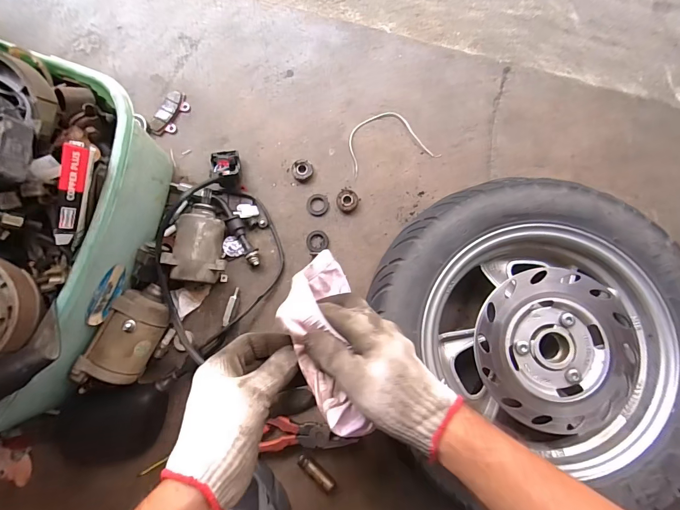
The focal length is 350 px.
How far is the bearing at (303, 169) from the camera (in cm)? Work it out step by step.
Edges: (302, 159), (302, 183)
True size ≈ 3.4 cm
Size in pixels = 183 − 159 = 24 px
Depth = focal length × true size ÷ size in pixels = 350 × 3.4 ÷ 24 = 49.6 cm
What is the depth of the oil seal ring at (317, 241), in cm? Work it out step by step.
Edges: (317, 230), (317, 253)
True size ≈ 3.3 cm
Size in pixels = 253 − 230 = 23 px
Depth = focal length × true size ÷ size in pixels = 350 × 3.3 ÷ 23 = 50.2 cm
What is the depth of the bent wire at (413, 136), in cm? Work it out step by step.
Edges: (353, 177), (440, 155)
True size ≈ 13.1 cm
Size in pixels = √((440 − 353)² + (177 − 155)²) = 90 px
Depth = focal length × true size ÷ size in pixels = 350 × 13.1 ÷ 90 = 50.9 cm
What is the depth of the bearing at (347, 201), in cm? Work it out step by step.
Edges: (346, 188), (346, 214)
True size ≈ 3.7 cm
Size in pixels = 214 − 188 = 26 px
Depth = focal length × true size ÷ size in pixels = 350 × 3.7 ÷ 26 = 49.8 cm
